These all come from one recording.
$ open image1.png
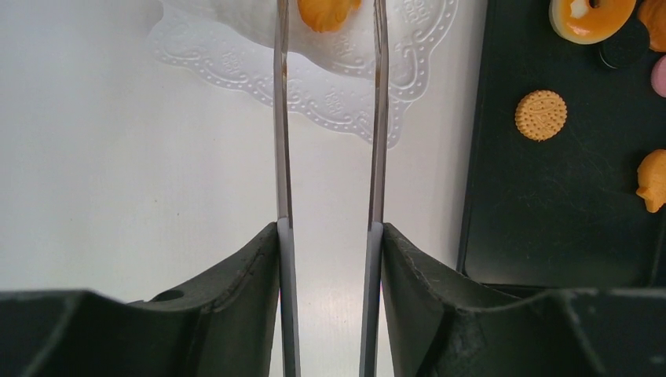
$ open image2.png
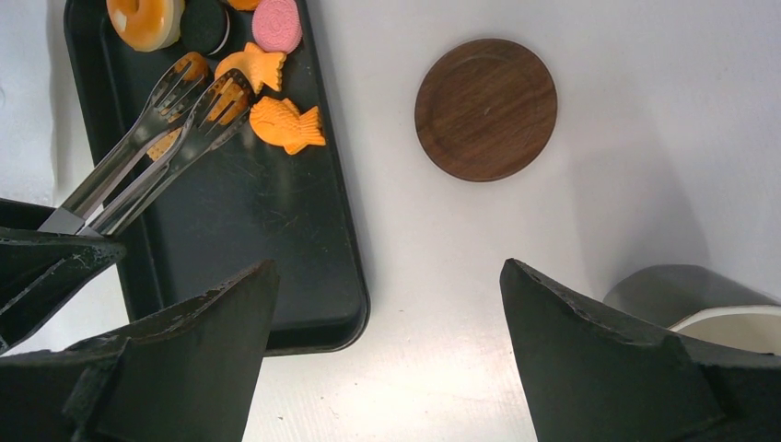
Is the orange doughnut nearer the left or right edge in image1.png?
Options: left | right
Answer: right
